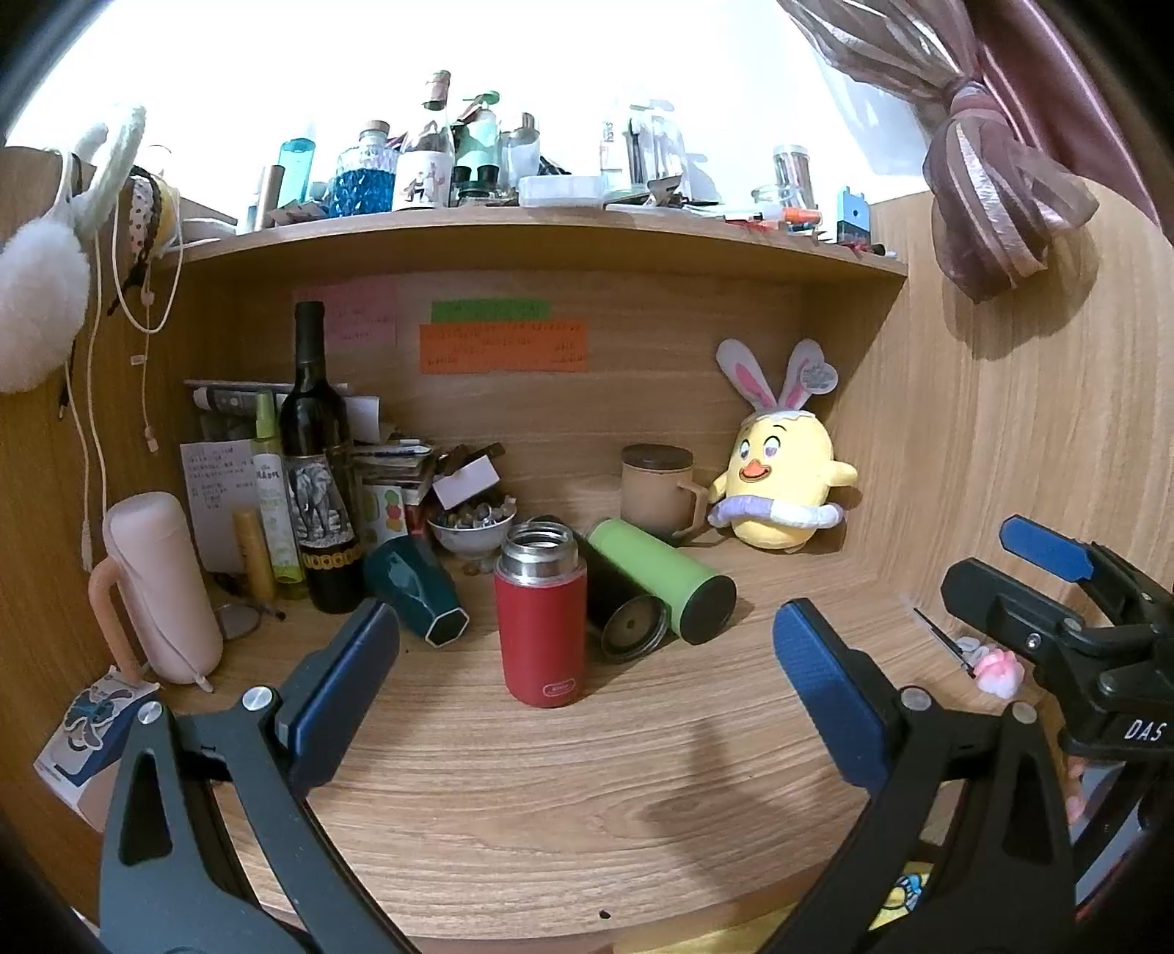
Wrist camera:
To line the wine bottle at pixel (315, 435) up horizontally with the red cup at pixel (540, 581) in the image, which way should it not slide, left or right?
left
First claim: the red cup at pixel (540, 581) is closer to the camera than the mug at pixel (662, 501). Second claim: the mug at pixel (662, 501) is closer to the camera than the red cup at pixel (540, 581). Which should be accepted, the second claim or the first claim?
the first claim
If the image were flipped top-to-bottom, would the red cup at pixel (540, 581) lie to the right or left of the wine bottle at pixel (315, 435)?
right
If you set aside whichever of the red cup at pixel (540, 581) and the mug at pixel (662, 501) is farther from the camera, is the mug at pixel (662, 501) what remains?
no
